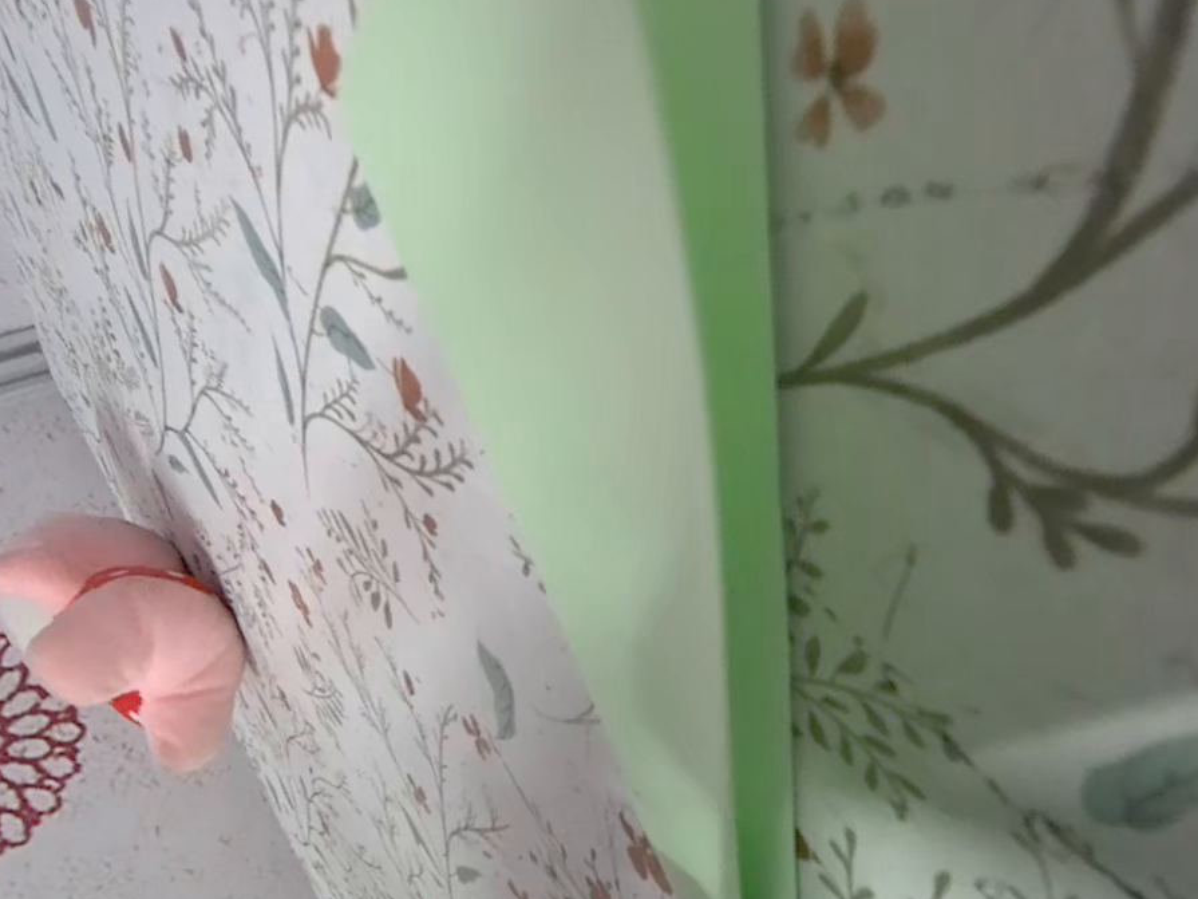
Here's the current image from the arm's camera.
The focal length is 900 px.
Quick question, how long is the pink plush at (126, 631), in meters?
0.135 m
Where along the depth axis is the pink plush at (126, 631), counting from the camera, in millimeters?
399 mm
